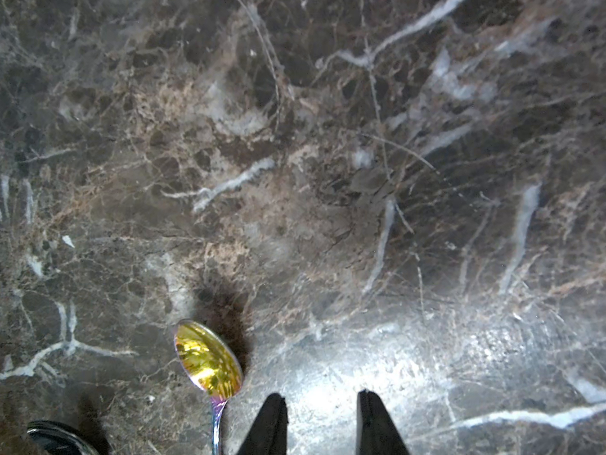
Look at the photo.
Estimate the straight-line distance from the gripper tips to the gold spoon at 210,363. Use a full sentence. The straight-line distance between the gripper tips and the gold spoon at 210,363 is 7.5 centimeters.
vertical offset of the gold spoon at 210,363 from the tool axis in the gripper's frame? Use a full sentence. The up/down move of the end effector in its own frame that lines it up with the gold spoon at 210,363 is 3.1 centimeters down.
